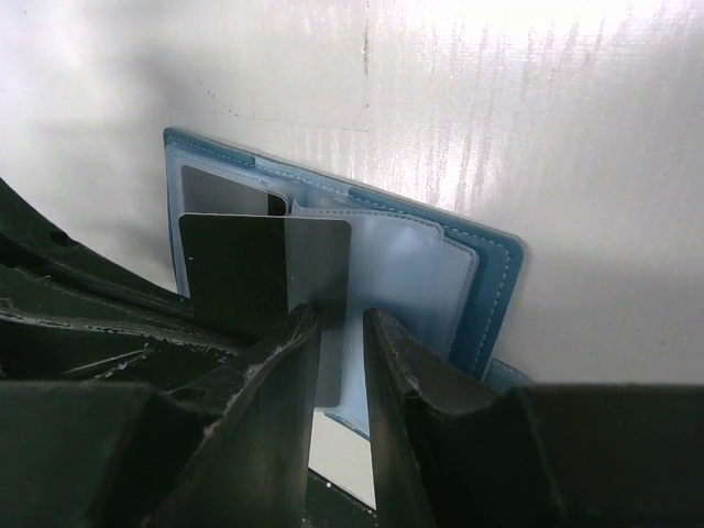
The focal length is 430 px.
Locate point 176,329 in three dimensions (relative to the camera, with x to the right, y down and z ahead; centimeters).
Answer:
(-6.0, 2.4, 14.9)

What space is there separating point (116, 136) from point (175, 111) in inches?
2.17

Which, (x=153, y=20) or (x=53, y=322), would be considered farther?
(x=153, y=20)

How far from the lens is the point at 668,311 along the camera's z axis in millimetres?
102

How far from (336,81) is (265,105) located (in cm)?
3.2

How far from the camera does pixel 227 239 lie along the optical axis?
14.3 centimetres

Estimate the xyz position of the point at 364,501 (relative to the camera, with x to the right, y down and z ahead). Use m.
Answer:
(0.007, 0.113, 0.201)

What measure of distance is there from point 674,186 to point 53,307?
0.568 feet

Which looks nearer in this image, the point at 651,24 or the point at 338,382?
the point at 651,24

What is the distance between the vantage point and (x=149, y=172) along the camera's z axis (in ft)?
0.690

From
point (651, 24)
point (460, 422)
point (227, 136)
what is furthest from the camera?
point (227, 136)

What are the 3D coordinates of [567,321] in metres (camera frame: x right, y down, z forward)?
(0.059, 0.017, 0.117)

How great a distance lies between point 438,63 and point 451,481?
0.103m

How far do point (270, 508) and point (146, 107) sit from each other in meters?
0.182

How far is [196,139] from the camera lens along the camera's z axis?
17.9cm

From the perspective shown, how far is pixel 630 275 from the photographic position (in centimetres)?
10.4

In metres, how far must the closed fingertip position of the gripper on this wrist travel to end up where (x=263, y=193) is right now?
0.053

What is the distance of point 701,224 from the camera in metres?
0.093

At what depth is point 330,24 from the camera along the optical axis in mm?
128

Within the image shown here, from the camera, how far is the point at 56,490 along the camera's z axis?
0.093 ft

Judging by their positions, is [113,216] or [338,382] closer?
[338,382]

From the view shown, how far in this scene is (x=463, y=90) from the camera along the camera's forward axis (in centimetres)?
11.3

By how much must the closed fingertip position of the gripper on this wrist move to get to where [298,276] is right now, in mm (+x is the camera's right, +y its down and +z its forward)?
(-15, -13, 0)

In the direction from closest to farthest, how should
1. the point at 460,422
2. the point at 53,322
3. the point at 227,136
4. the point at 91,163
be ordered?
the point at 460,422, the point at 53,322, the point at 227,136, the point at 91,163

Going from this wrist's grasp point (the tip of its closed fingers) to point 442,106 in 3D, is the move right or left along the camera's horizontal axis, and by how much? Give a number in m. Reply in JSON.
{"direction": "right", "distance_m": 0.028}

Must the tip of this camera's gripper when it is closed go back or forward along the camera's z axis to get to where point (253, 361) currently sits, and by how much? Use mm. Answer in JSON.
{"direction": "back", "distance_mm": 58}

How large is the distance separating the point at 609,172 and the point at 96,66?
22.3cm
